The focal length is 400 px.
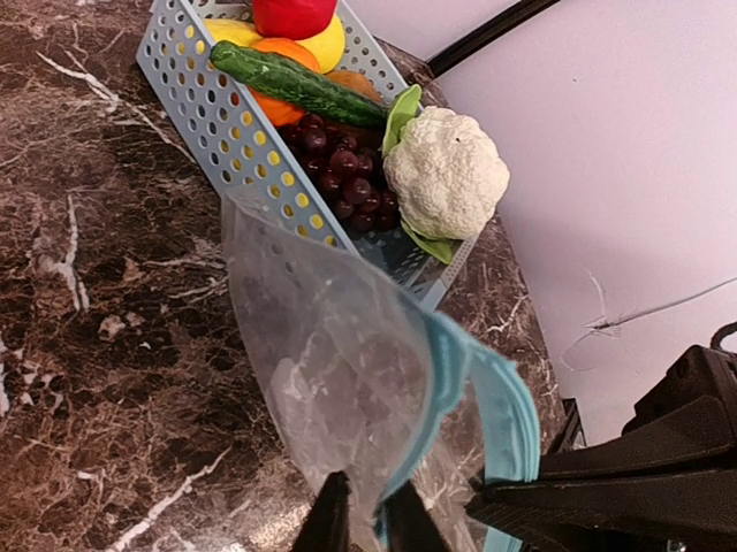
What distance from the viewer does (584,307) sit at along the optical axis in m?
0.634

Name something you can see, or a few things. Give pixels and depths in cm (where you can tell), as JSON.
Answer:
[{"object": "green cucumber", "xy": [299, 83], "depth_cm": 21.6}, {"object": "bag", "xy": [334, 345]}, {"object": "light-blue lattice basket", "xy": [196, 104], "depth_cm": 22.5}, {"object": "white cauliflower", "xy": [447, 173], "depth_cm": 28.6}]

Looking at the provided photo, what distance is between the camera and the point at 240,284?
242mm

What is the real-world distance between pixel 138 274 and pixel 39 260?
0.061 metres

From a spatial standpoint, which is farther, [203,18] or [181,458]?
[203,18]

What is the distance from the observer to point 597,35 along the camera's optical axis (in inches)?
20.79

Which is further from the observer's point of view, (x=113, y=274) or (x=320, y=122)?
(x=320, y=122)

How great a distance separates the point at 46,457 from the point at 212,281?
0.486 feet

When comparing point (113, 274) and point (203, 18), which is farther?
point (203, 18)

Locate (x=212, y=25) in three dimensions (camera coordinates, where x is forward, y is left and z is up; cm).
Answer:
(23.4, 10.6, 18.3)

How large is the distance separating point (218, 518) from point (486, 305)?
16.06 inches

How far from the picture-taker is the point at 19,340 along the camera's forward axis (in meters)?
0.147

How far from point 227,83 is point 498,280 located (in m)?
0.462

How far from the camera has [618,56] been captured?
0.513 metres

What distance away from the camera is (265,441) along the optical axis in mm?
231

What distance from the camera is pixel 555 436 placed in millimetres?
550

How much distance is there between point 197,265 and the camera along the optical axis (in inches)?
9.37

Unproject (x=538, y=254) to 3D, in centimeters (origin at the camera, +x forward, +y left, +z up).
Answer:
(68.1, -33.3, 4.2)
